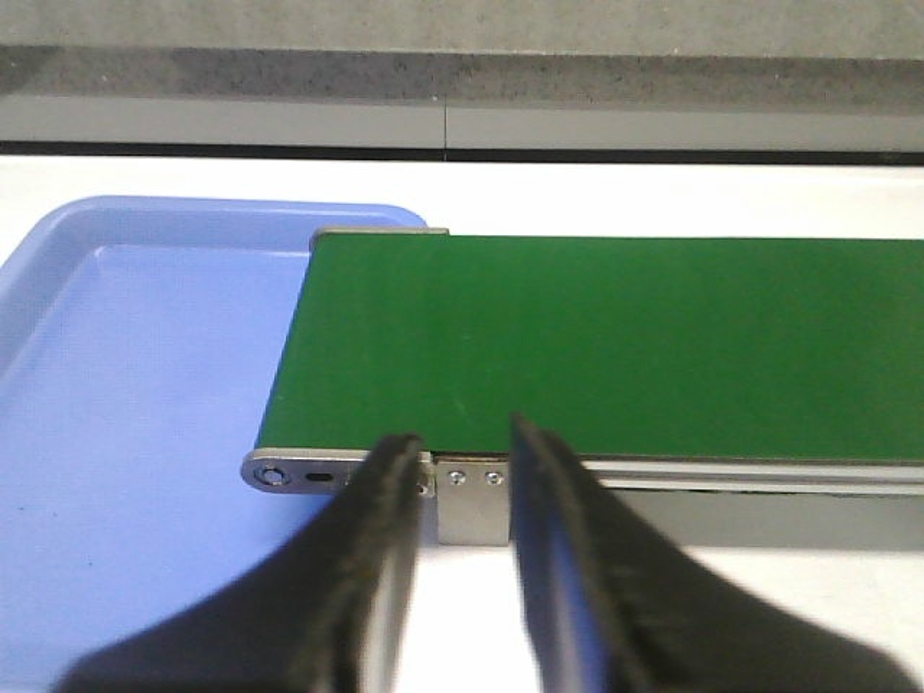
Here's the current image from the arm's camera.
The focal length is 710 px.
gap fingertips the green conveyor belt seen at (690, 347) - 25.1cm
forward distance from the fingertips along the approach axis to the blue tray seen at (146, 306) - 32.9cm
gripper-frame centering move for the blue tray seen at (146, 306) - 19.4cm to the left and 7.9cm down
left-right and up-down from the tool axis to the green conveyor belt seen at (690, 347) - 11.2cm to the right and 6.1cm down
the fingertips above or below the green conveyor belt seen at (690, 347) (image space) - below
